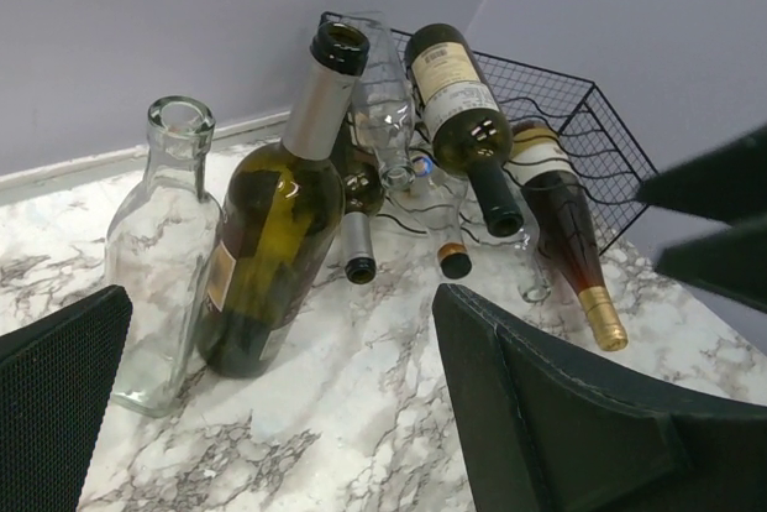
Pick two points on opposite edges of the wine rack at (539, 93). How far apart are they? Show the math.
True size ≈ 27.7 cm
Opposite edges: (527, 64), (635, 219)
Size in pixels = √((635 - 527)² + (219 - 64)²) = 189 px
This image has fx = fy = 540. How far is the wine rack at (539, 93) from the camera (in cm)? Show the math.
Depth = focal length × true size / size in pixels = 540 × 27.7 / 189 = 79.1 cm
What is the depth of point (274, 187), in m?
0.307
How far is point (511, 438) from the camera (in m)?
0.098
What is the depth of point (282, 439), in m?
0.417
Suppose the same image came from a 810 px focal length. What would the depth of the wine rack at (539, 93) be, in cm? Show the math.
Depth = focal length × true size / size in pixels = 810 × 27.7 / 189 = 118.7 cm
